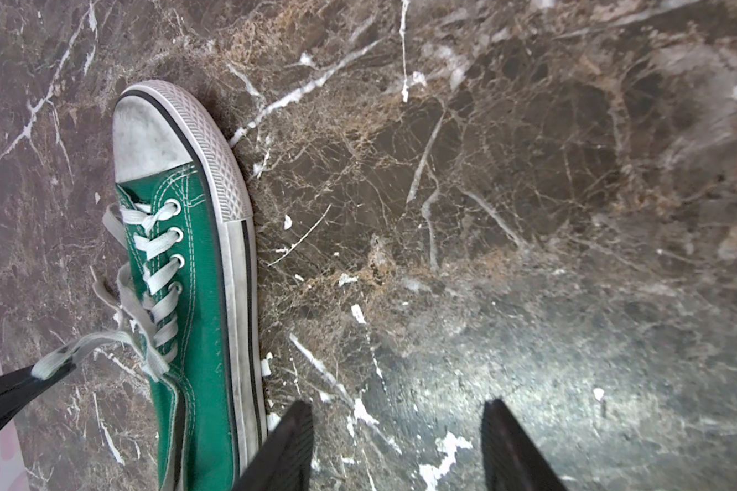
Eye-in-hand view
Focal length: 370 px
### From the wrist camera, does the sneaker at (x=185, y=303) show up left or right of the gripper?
left

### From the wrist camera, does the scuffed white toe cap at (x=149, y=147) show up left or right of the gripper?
left

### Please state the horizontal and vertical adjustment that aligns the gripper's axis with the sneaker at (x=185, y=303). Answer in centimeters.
left 13.3cm / down 7.1cm

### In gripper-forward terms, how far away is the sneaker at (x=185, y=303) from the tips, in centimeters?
~12.8cm

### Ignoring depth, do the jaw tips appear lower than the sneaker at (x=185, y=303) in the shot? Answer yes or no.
yes

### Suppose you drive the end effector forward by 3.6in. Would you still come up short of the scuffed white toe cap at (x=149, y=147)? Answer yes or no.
yes

